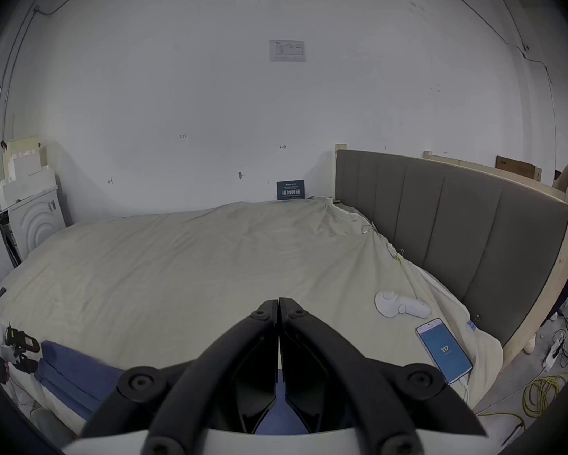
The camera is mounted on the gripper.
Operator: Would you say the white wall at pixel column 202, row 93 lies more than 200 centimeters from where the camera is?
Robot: Nope
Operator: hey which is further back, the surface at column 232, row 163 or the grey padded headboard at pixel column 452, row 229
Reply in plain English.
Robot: The farther one is the surface at column 232, row 163.
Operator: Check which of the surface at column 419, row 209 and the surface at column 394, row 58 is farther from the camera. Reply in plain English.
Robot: The surface at column 394, row 58 is farther.
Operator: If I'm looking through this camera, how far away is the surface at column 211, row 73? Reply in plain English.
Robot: It's 86.3 centimeters away.
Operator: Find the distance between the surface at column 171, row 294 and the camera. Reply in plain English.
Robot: Somewhere near 44.9 centimeters.
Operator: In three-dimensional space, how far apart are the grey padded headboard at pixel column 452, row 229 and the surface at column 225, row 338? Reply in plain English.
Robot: It's about 49.5 centimeters.
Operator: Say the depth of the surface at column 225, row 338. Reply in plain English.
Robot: 6.8 centimeters, roughly.
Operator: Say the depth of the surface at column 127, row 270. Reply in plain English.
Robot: It's roughly 51.7 centimeters from the lens.
